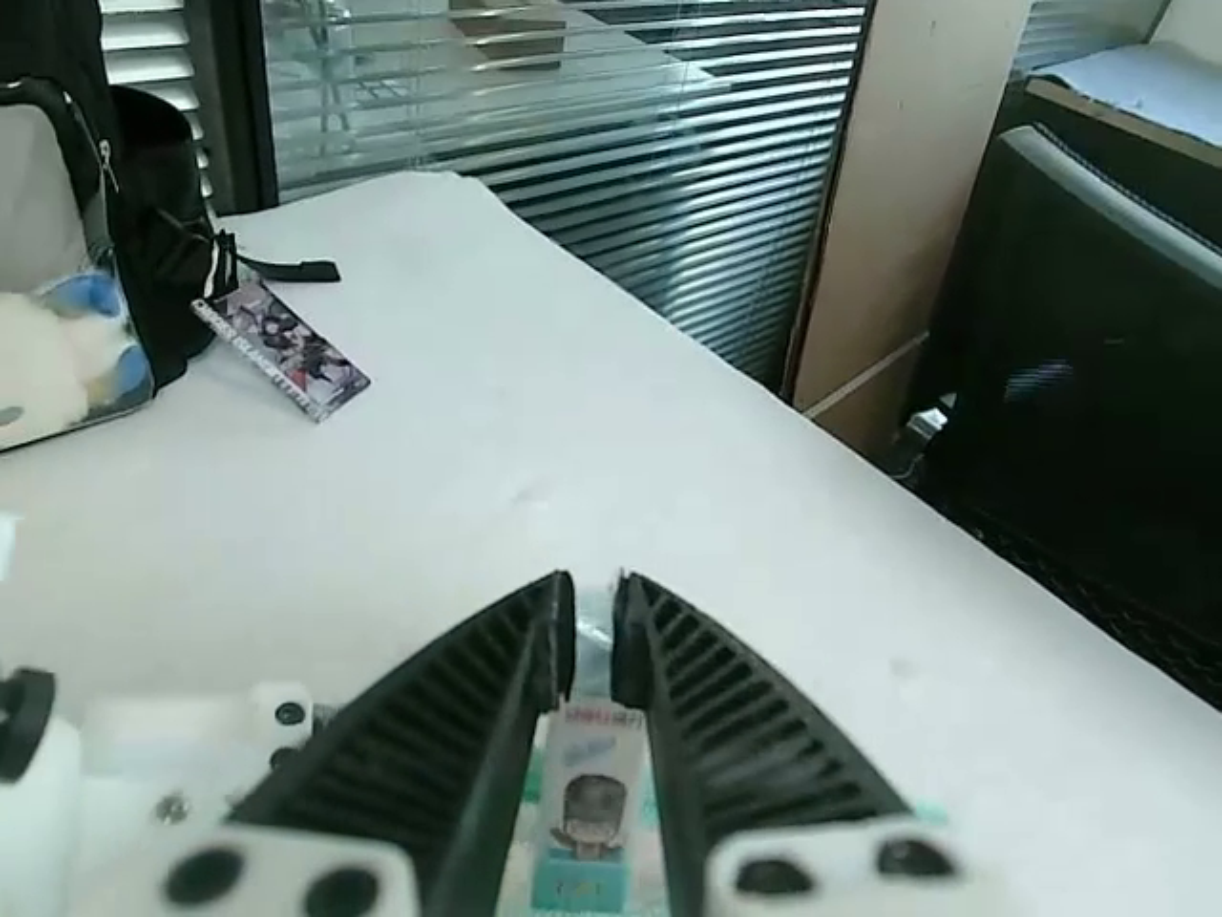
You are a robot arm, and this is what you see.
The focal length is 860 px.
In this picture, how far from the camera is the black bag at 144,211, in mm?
453 mm

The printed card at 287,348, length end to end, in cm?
9.4 cm

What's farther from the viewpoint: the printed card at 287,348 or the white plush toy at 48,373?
the printed card

